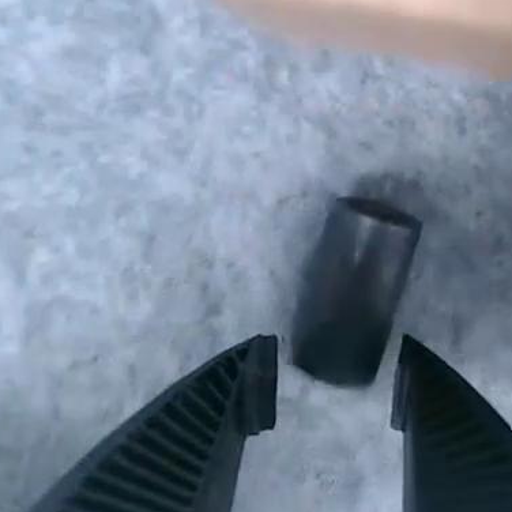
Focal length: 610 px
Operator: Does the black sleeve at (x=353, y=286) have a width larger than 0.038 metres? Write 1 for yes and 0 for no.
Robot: 0
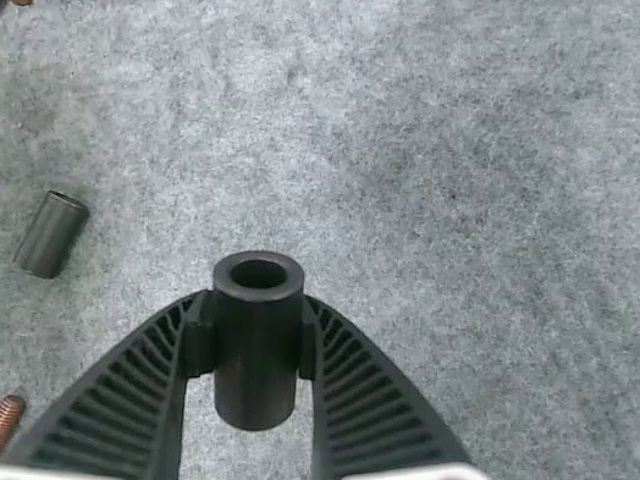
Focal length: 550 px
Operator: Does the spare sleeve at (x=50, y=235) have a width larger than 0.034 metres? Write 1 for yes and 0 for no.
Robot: 0
